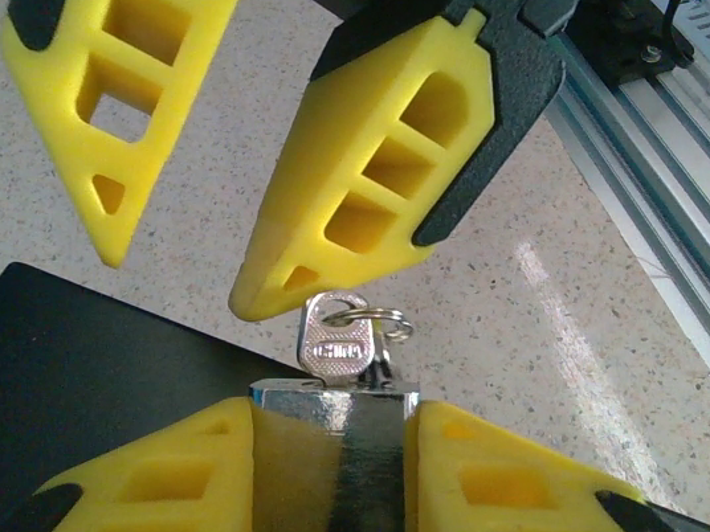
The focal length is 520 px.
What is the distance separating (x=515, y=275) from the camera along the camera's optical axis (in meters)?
0.320

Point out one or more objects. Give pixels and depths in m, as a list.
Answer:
- key (339, 343): 0.092 m

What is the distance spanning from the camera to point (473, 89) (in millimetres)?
84

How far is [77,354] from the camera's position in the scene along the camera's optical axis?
0.408ft

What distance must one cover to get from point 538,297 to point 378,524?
0.838ft

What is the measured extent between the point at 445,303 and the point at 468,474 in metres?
0.247

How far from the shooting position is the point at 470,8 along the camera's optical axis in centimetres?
7.8

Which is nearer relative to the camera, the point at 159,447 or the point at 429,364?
the point at 159,447

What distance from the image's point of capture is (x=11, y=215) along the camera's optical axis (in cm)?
35.1

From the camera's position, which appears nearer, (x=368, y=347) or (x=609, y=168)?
(x=368, y=347)

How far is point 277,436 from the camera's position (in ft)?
0.279

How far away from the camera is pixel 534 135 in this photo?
36.7cm

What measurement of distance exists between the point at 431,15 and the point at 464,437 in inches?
2.59

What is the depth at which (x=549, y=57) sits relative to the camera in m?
0.085

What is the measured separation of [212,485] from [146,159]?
0.151ft

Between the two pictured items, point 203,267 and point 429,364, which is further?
point 203,267

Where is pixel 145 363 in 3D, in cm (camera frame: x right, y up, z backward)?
(-5.2, -2.4, -12.5)

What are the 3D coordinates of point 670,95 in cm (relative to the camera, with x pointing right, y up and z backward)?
(22.9, 12.4, -37.8)
